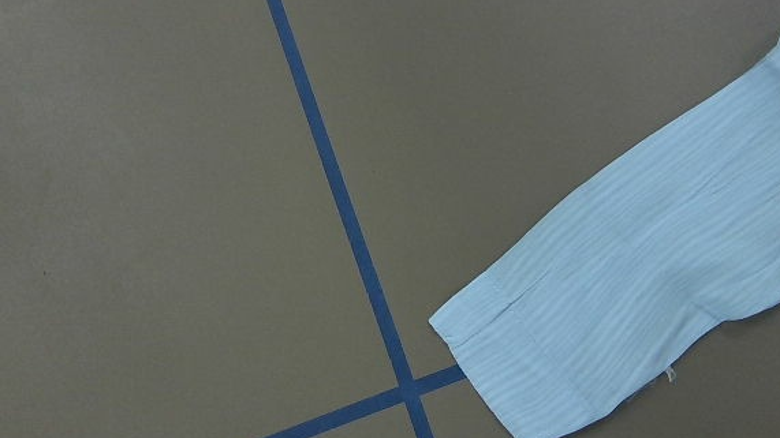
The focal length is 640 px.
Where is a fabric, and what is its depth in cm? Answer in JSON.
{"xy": [742, 203], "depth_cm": 40.1}
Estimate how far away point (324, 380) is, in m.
0.401
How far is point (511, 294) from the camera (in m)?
0.401
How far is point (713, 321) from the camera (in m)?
0.388
